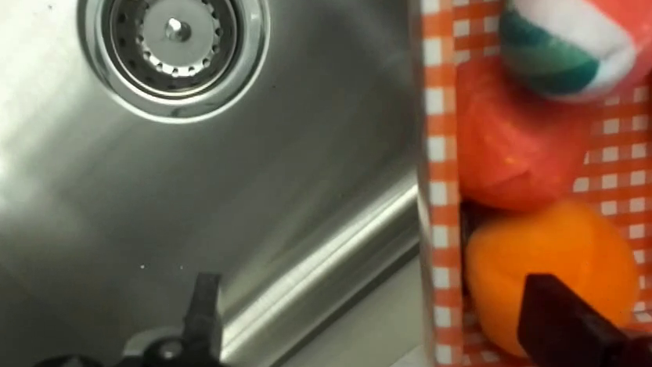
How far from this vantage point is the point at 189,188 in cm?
38.7

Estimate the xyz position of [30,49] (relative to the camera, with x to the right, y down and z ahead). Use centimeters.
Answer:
(-18.9, -8.6, 35.5)

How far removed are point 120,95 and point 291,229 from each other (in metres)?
0.146

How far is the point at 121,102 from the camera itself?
37.3cm

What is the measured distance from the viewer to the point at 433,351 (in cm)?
15.3

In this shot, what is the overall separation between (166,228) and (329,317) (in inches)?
5.04

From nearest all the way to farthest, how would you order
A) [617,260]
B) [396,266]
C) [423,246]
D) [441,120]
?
1. [441,120]
2. [423,246]
3. [617,260]
4. [396,266]

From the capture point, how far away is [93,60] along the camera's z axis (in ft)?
1.199

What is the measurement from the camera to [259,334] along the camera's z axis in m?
0.386

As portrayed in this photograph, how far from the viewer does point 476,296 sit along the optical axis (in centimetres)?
21.0

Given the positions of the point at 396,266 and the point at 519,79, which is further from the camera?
the point at 396,266

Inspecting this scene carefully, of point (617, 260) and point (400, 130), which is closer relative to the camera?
point (617, 260)

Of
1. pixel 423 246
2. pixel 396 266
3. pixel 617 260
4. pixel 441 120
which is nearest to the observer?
pixel 441 120

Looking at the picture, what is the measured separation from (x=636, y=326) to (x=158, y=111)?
29.2 cm

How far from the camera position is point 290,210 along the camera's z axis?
39.3 cm

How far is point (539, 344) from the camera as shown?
0.155m

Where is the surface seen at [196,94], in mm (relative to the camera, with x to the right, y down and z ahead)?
(-87, -60, 381)

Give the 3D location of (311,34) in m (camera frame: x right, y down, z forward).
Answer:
(-0.010, -0.095, 0.376)

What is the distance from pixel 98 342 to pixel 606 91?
35.4cm

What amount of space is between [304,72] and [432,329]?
10.06 inches

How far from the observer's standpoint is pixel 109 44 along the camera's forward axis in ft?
1.202

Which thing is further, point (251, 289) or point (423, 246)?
point (251, 289)

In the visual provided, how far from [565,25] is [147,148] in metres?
0.293
